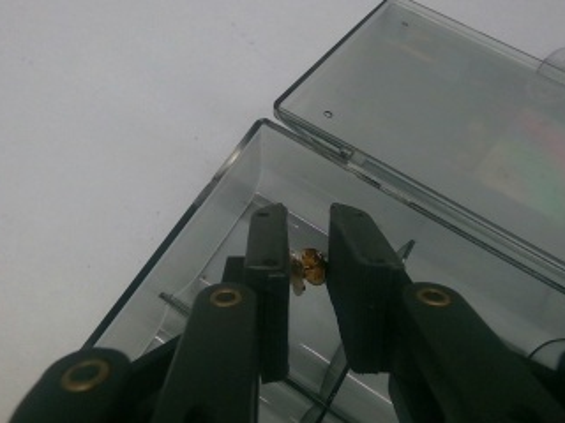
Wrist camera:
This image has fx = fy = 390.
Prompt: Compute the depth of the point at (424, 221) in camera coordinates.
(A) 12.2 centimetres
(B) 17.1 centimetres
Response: (A) 12.2 centimetres

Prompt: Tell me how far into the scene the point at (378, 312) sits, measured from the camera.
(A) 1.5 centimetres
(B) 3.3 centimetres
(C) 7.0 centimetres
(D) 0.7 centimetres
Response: (C) 7.0 centimetres

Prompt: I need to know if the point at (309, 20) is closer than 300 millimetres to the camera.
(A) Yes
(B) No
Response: (A) Yes

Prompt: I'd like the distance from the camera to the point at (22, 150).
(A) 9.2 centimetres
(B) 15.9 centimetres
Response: (B) 15.9 centimetres

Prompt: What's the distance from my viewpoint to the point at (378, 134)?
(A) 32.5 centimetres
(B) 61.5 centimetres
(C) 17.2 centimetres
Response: (C) 17.2 centimetres

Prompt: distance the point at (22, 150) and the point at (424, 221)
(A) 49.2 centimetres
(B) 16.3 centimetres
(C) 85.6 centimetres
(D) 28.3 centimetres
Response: (B) 16.3 centimetres

